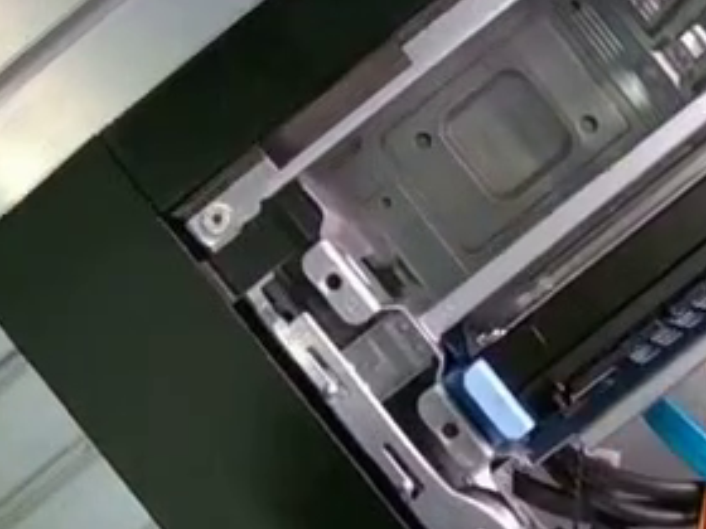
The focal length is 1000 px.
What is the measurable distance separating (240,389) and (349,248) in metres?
0.049

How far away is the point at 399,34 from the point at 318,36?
0.047ft

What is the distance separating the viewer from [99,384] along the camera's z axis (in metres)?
0.182

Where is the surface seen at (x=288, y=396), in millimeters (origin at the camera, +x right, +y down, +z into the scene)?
(-11, 23, 179)

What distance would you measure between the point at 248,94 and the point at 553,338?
0.244 ft

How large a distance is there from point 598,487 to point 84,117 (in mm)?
220

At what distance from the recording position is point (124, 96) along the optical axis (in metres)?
0.363

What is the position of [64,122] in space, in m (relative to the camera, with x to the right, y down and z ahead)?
(-0.103, -0.051, 0.365)

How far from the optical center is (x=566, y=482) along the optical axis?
0.277m

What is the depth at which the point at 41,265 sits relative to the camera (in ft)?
0.599

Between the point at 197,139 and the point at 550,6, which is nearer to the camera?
the point at 197,139

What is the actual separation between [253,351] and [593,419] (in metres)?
0.071

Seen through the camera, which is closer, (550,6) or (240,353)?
(240,353)

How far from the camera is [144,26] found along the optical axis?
361 millimetres

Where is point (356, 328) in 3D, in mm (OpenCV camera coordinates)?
(1, 12, 194)

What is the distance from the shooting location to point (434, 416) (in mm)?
190

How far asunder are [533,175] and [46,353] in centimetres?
20.3

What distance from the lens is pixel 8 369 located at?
37.0 cm

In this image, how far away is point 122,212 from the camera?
181 millimetres

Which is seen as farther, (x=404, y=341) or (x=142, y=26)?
(x=142, y=26)

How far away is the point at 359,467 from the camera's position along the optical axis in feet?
0.586
